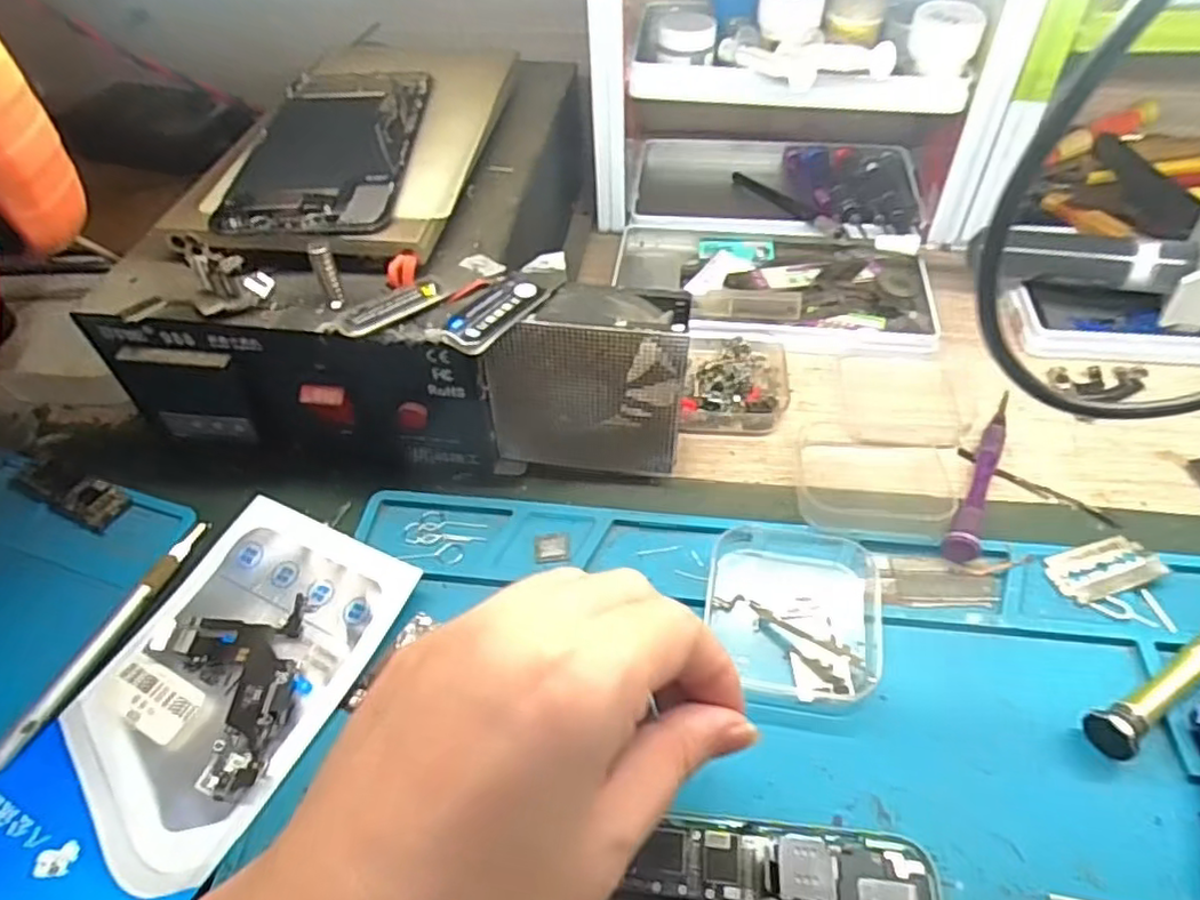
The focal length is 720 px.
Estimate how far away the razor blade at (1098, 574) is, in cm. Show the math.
Opposite edges: (1052, 586), (1155, 553)
True span parallel to the image plane ~ 4.2 cm
Apparent span = sqrt((1155 - 1052)**2 + (586 - 553)**2) = 108 px
Depth = focal length * true span / apparent span = 720 * 4.2 / 108 = 28.0 cm
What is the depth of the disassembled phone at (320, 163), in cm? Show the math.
Opposite edges: (211, 228), (428, 75)
True span parallel to the image plane ~ 11.8 cm
Apparent span = sqrt((428 - 211)**2 + (228 - 75)**2) = 266 px
Depth = focal length * true span / apparent span = 720 * 11.8 / 266 = 31.9 cm
